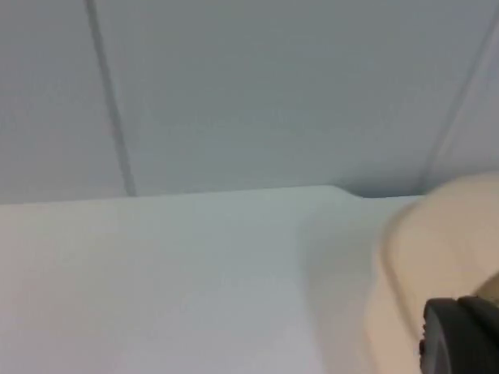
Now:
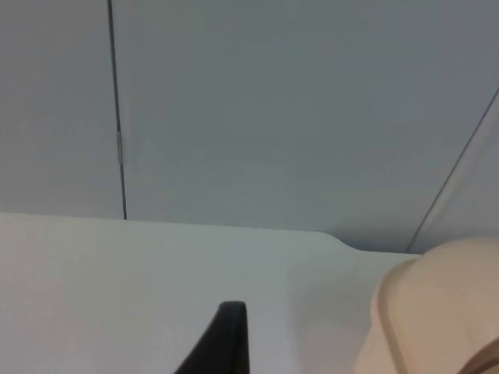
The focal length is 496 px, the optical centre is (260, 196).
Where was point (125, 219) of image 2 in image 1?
[129, 196]
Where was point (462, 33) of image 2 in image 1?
out of view
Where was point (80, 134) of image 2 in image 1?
[72, 117]
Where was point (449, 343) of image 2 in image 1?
[451, 282]
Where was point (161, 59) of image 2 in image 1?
[138, 31]
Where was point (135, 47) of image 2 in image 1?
[110, 22]
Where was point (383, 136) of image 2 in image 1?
[375, 80]
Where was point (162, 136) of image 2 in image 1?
[153, 109]
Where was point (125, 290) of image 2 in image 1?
[139, 263]
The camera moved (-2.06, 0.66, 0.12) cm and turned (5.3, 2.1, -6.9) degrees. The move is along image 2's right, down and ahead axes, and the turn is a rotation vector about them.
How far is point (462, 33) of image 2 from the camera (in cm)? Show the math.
In image 1: out of view, so can't triangulate
Estimated depth ≈ 48.9 cm
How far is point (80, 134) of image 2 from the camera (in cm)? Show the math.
In image 1: (72, 117)
Lens distortion: small
Without the rotation = (72, 117) rotated by (-5.3, -2.1, 6.9) degrees = (62, 140)
Shift in x = 62 - 80 = -18 px
Pixels from centre = 62 - 260 = -198 px
Depth = (focal length · move right - pixels from centre · move ahead) / shift = (496 · (-2.06) - (-198) · 0.12) / (-18) = (-1021.76 - (-23.76)) / (-18) = -998 / (-18) = 55.4 cm
